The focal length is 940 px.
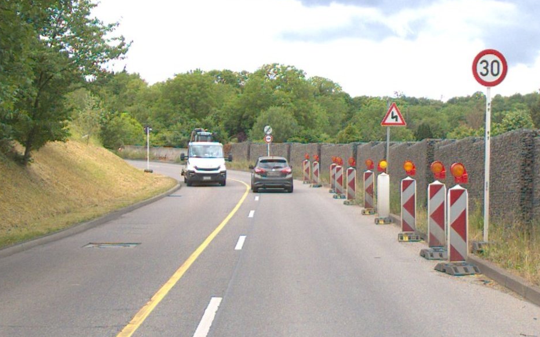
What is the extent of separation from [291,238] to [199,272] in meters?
5.77

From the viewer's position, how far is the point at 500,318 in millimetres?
9570

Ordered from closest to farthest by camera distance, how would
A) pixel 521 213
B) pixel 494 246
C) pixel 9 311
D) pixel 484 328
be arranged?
pixel 484 328 → pixel 9 311 → pixel 494 246 → pixel 521 213

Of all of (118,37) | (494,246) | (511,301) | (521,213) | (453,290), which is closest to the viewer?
(511,301)

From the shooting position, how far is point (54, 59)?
84.3ft

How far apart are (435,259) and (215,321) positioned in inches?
266

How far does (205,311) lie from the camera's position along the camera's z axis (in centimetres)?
1008

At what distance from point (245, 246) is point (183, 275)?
466 centimetres

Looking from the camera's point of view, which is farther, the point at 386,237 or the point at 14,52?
the point at 386,237

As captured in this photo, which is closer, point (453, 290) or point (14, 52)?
point (453, 290)

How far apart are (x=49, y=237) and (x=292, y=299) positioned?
8544 mm

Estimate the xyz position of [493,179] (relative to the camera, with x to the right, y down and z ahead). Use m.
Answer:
(4.25, 0.19, 17.64)

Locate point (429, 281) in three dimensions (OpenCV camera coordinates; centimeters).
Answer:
(214, 144, 1246)

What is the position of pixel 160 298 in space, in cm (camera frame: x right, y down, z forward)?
(-127, 144, 1098)

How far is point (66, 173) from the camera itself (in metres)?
32.8

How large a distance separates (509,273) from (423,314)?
9.54 ft

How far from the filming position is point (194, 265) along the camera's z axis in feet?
47.4

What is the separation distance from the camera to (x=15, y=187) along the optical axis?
24375 mm

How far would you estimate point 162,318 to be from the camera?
377 inches

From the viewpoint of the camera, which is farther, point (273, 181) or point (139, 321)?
point (273, 181)

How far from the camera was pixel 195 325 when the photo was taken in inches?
361

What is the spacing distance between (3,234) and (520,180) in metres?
9.76

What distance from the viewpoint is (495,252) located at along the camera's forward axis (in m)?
13.9
